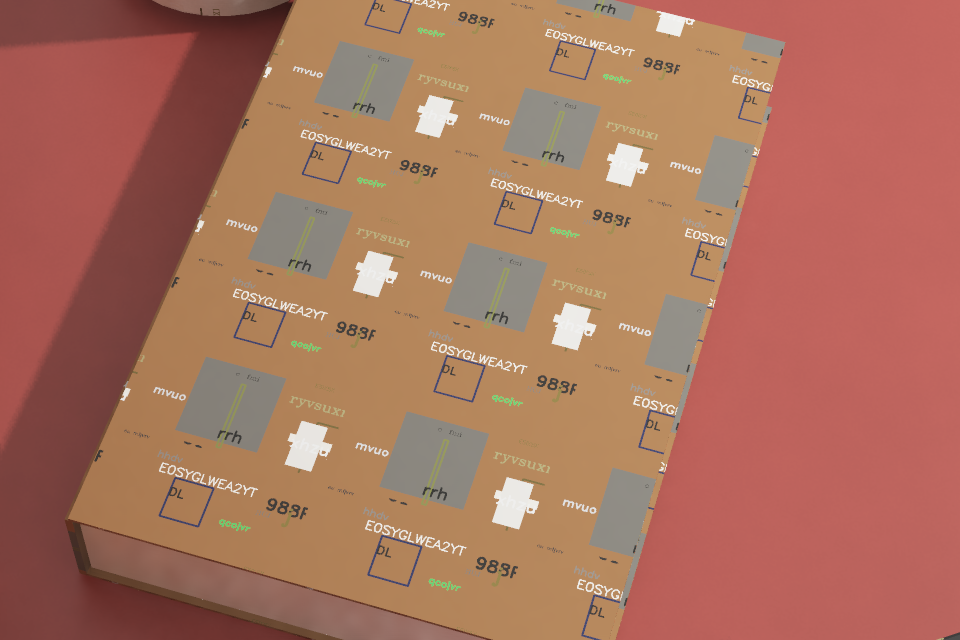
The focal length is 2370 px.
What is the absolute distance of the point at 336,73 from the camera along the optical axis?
0.631 m

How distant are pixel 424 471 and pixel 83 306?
116 millimetres

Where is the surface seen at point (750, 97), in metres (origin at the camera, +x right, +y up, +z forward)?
(0.072, 0.059, 0.629)

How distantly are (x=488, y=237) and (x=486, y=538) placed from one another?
8.6 centimetres

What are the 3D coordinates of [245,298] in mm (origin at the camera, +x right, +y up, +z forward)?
(-59, 5, 593)

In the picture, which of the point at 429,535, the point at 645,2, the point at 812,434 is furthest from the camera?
the point at 645,2

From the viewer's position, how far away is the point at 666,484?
0.601 meters

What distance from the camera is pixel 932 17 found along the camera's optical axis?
68.4 centimetres

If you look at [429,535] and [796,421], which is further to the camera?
[796,421]

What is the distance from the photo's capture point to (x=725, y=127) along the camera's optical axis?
24.56 inches

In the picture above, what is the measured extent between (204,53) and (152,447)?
0.147 metres

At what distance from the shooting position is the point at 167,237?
63.8 cm

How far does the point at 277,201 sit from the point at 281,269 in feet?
0.069

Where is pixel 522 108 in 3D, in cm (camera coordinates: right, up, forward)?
(1.1, 5.6, 62.6)

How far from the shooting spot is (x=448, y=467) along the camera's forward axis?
1.865ft

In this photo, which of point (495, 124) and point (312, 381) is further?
point (495, 124)

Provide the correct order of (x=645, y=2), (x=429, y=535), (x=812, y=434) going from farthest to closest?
(x=645, y=2)
(x=812, y=434)
(x=429, y=535)

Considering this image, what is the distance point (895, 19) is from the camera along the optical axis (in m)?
0.683

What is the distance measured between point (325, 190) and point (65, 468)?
97mm

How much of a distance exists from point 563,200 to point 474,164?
0.084ft

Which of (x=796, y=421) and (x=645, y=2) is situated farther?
(x=645, y=2)

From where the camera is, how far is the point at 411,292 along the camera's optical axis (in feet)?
1.951

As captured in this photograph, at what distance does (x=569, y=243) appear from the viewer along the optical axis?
60.3 centimetres
